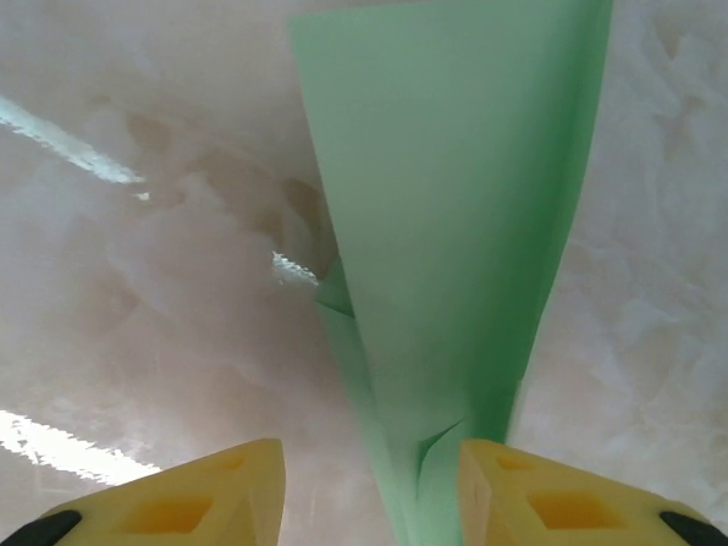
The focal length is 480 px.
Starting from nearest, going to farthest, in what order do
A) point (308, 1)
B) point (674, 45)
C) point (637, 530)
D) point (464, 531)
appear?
1. point (637, 530)
2. point (464, 531)
3. point (308, 1)
4. point (674, 45)

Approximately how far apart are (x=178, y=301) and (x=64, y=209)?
30mm

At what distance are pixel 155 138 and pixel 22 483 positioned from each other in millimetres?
84

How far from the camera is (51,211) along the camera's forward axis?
0.333ft

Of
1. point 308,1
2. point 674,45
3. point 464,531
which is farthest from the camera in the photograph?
point 674,45

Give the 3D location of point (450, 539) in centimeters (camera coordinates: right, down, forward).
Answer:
(2.4, 7.3, 12.9)

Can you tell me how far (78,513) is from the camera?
2.50 inches

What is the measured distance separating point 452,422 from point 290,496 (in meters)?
0.048

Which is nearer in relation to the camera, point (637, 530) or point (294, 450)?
point (637, 530)

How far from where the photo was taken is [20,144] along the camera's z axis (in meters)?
0.098

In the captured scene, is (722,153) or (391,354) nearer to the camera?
(391,354)

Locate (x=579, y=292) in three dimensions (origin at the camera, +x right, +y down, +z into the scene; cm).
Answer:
(6.4, 0.6, 14.2)

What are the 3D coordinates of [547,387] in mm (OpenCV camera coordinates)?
(56, 35, 144)

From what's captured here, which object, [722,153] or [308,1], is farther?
[722,153]

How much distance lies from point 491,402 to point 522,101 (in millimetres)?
80

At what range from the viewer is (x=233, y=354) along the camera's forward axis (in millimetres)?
117

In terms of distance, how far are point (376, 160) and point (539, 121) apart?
0.045m

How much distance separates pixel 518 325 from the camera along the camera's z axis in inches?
5.19

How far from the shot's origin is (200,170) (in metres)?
0.108

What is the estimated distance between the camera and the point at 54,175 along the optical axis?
101mm

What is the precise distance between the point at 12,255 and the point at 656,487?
0.204 meters

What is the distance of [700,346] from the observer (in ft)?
0.525

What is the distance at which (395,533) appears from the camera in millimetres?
137
